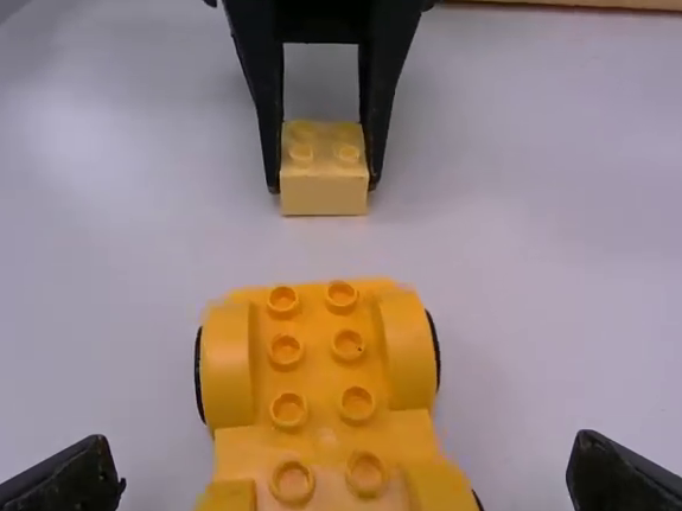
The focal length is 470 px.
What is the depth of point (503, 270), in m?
0.17
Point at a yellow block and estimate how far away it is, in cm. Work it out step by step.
Position in the image: (323, 163)
Edges: (324, 123), (324, 215)
Size in pixels = 215 − 123 = 92 px
Real size ≈ 3.7 cm
Depth = focal length × real size / size in pixels = 470 × 3.7 / 92 = 18.9 cm
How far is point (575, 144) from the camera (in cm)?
21.7
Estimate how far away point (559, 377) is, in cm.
14.2
